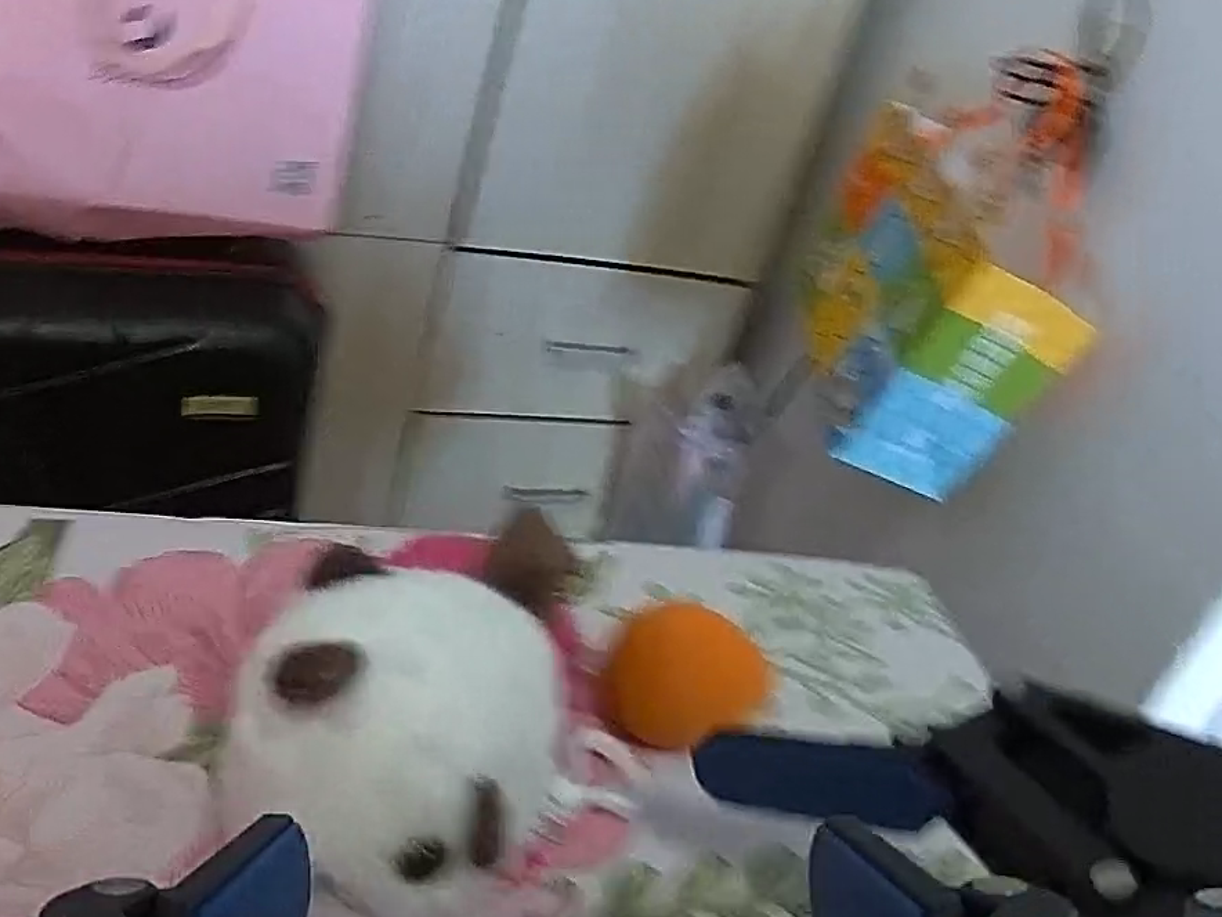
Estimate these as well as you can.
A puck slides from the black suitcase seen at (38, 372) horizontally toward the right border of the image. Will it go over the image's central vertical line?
Yes.
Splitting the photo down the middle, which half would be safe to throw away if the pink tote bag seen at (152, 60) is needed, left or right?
Right.
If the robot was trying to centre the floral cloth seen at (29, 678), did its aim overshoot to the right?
Yes.
